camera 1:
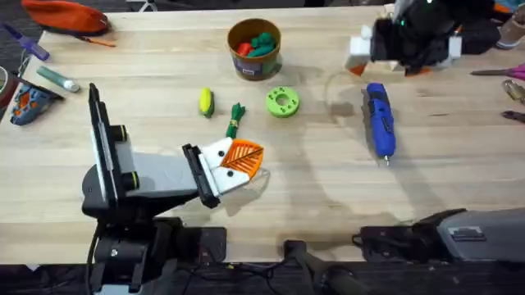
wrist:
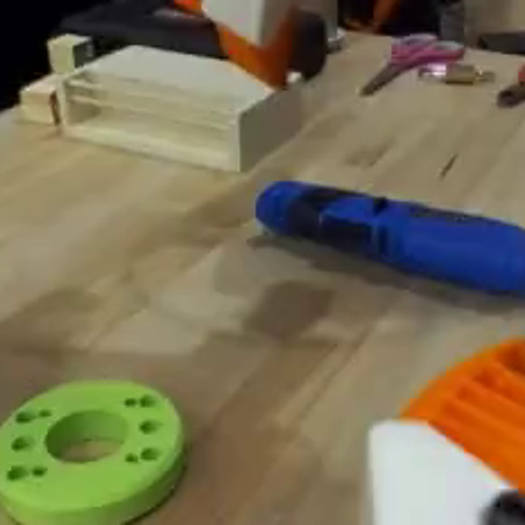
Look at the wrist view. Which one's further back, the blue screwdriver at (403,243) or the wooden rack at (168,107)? the wooden rack
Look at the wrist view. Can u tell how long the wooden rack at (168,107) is about 21.6 centimeters
